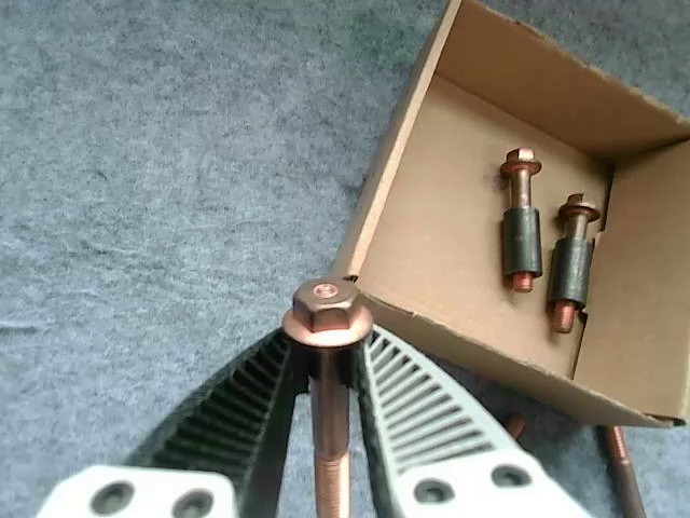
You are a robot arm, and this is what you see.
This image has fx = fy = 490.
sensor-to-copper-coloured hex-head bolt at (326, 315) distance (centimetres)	11.4
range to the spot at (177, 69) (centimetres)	24.3
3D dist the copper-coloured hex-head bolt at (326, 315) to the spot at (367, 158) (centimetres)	15.8
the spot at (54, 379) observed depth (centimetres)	19.3
